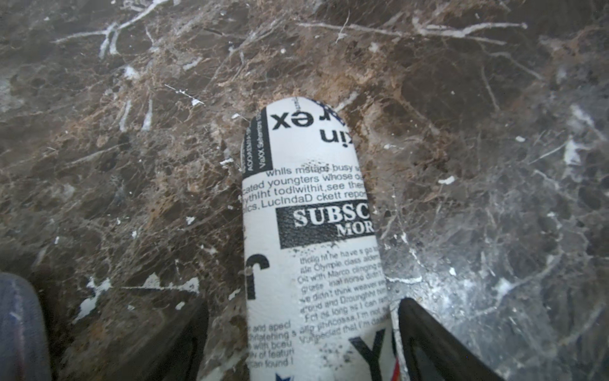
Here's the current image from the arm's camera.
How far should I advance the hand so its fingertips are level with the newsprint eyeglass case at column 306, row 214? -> 0.014m
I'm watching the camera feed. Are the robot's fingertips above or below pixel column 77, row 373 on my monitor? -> above
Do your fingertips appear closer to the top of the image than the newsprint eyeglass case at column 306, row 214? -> no
